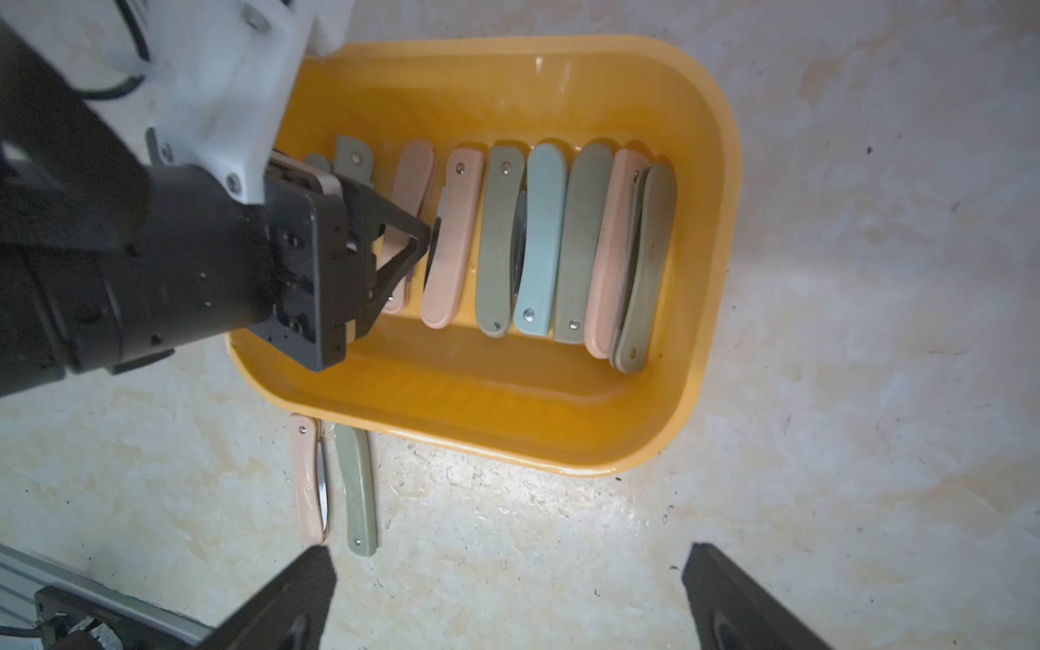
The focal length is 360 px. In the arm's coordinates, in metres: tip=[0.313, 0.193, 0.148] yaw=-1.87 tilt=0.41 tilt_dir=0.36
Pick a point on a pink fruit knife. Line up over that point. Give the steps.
Pink fruit knife: pixel (415, 168)
Spot straight below the gripper: (570, 399)
Offset right in the picture ≈ -0.094 m
Offset up in the picture ≈ 0.125 m
Picture right, in the arm's axes = (cos(yaw), sin(yaw)) = (cos(-1.87), sin(-1.87)) = (-0.295, -0.956)
Picture up, in the arm's axes = (-sin(yaw), cos(yaw)) = (0.956, -0.295)
Move = offset right × picture right + offset up × picture up = -0.094 × (-0.295, -0.956) + 0.125 × (0.956, -0.295) = (0.147, 0.053) m
Goal = tip + move = (0.313, 0.193) + (0.147, 0.053) = (0.460, 0.246) m
Distance to move = √(0.147² + 0.053²) = 0.156 m
Lined up before moving (within 0.02 m)? 0.156 ≥ 0.02, so no
